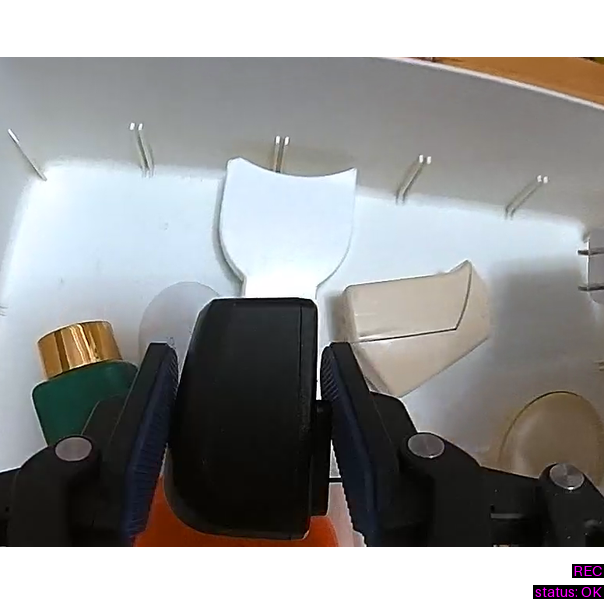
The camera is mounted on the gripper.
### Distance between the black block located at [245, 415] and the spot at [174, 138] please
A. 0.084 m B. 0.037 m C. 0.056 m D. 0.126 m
D

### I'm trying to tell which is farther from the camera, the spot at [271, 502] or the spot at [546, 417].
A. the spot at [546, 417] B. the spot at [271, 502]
A

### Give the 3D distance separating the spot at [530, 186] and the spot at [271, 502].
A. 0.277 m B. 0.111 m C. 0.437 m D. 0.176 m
D

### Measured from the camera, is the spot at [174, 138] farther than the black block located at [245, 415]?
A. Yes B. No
A

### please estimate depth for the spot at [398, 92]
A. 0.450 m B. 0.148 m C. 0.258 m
B

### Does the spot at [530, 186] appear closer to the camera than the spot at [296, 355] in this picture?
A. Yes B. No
B

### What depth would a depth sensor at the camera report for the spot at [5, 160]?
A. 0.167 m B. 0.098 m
A

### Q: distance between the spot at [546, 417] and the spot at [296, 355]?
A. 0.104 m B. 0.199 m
A

